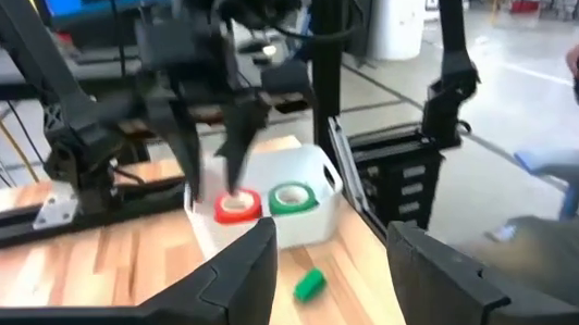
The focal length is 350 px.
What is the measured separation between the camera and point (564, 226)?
2.180 feet

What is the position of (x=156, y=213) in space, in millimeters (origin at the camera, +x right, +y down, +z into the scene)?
(-204, 79, 544)

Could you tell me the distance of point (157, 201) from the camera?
54.4cm

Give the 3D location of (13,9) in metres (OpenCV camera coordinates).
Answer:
(-0.312, -0.173, 0.411)

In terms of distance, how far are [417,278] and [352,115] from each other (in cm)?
299.0

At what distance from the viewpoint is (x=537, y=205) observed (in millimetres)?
1820

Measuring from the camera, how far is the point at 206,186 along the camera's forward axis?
0.527 metres

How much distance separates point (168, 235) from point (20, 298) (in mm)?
177

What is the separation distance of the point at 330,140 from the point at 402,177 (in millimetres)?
188

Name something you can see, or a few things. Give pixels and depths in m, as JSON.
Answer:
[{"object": "red tape roll", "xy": [236, 207], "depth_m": 0.467}]

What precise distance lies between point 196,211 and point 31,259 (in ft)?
0.739

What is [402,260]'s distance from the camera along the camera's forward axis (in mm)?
91

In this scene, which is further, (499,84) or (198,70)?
(499,84)

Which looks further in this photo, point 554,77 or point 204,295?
point 554,77

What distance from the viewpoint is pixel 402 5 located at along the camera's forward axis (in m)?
3.918

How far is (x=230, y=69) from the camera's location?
0.308 metres

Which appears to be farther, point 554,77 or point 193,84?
point 554,77

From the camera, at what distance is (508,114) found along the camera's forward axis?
9.386ft
